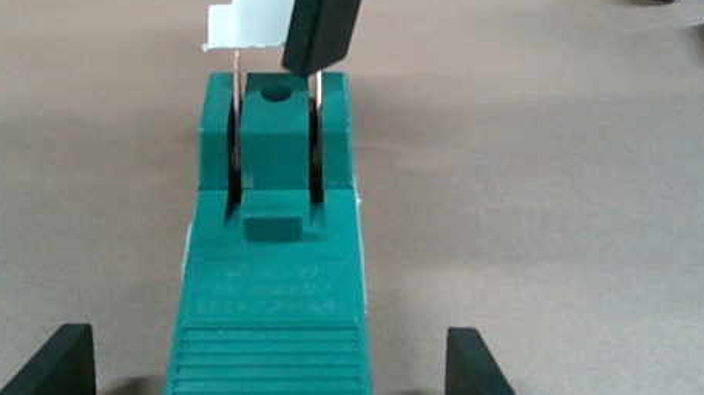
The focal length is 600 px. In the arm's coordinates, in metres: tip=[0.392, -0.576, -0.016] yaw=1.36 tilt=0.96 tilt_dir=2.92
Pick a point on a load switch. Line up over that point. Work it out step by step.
Load switch: pixel (272, 283)
Spot straight below the gripper: (269, 360)
Offset right in the picture ≈ 0.003 m
Offset up in the picture ≈ 0.001 m
Picture right, in the arm's axes = (cos(yaw), sin(yaw)) = (cos(1.36), sin(1.36)) = (0.209, 0.978)
Picture up, in the arm's axes = (-sin(yaw), cos(yaw)) = (-0.978, 0.209)
Move = offset right * picture right + offset up * picture up = 0.003 * (0.209, 0.978) + 0.001 * (-0.978, 0.209) = (0.000, 0.003) m
Target = tip + move = (0.392, -0.576) + (0.000, 0.003) = (0.392, -0.573) m
Distance to move = sqrt(0.000^2 + 0.003^2) = 0.003 m
Lined up before moving (within 0.02 m)? 0.003 < 0.02, so yes
